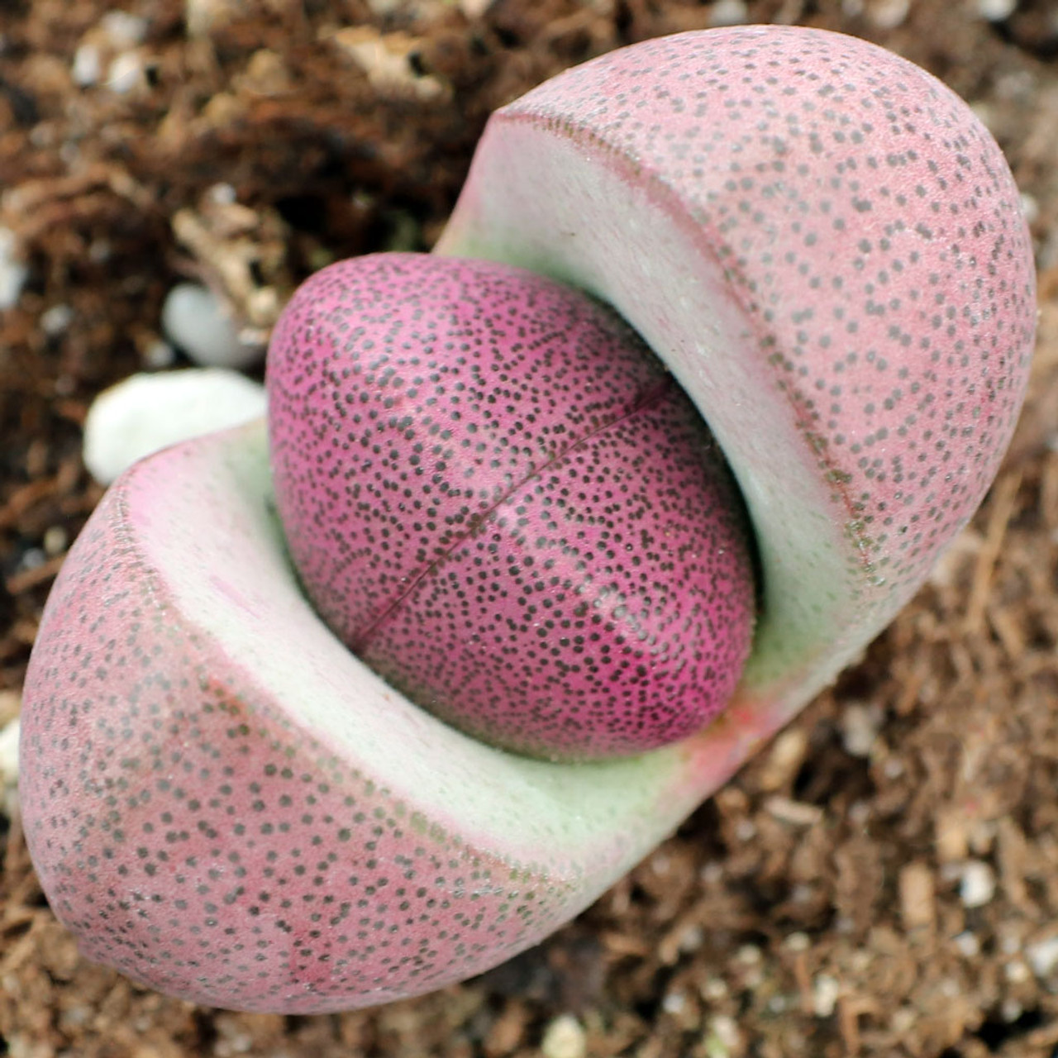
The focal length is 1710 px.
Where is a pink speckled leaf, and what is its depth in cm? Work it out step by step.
Location: (787, 297)
Endpoints: (645, 42), (936, 555)
Size in pixels = sqrt((936 - 645)**2 + (555 - 42)**2) = 590 px
Real size ~ 2.3 cm
Distance = focal length * real size / size in pixels = 1710 * 2.3 / 590 = 6.7 cm
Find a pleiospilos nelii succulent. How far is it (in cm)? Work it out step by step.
Location: (821, 441)
Endpoints: (88, 952), (977, 123)
Size in pixels = sqrt((977 - 88)**2 + (952 - 123)**2) = 1216 px
Real size ~ 4.8 cm
Distance = focal length * real size / size in pixels = 1710 * 4.8 / 1216 = 6.8 cm
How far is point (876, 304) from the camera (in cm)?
6.4
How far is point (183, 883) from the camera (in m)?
0.066
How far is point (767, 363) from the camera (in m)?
0.064
